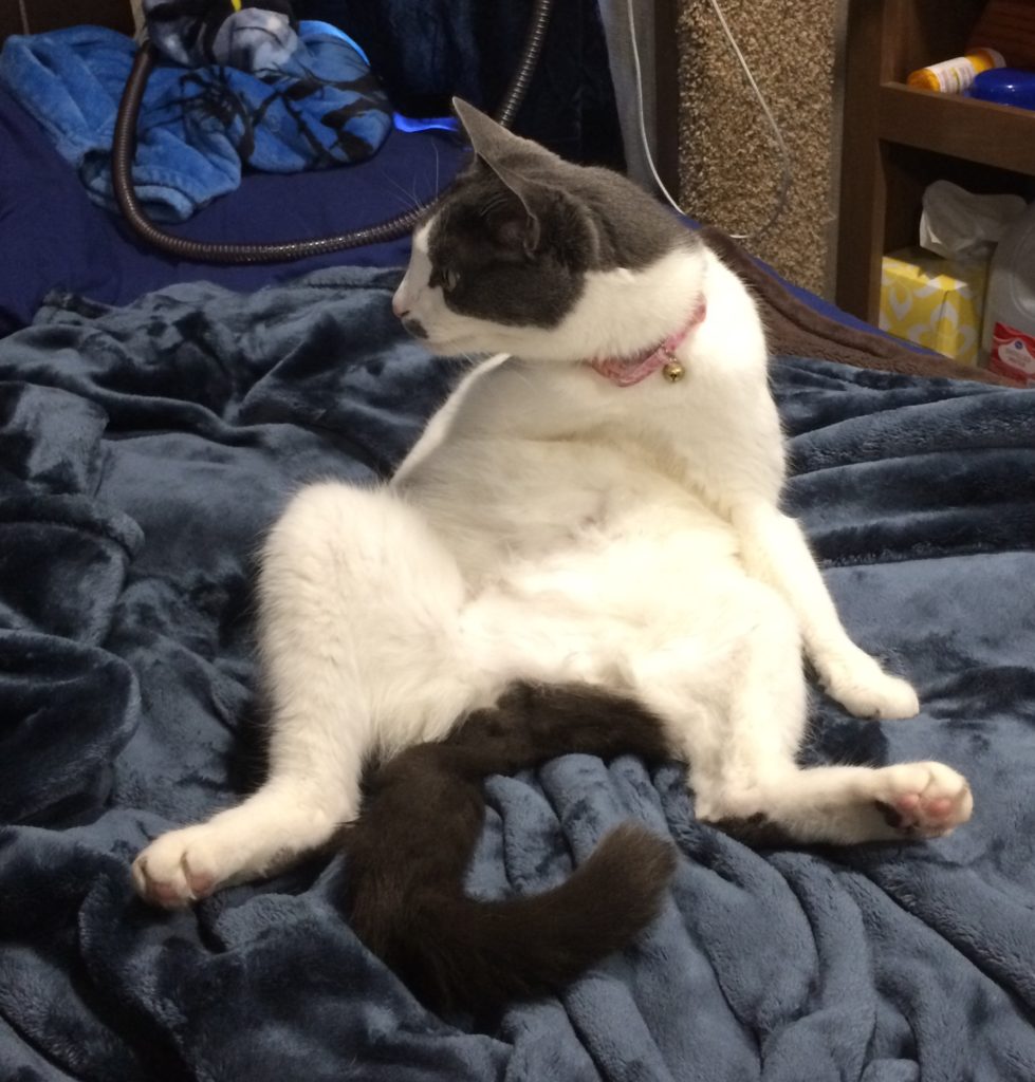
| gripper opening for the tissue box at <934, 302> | 10 centimeters |
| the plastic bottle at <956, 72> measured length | 9 centimeters |
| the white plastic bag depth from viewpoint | 160 centimeters |
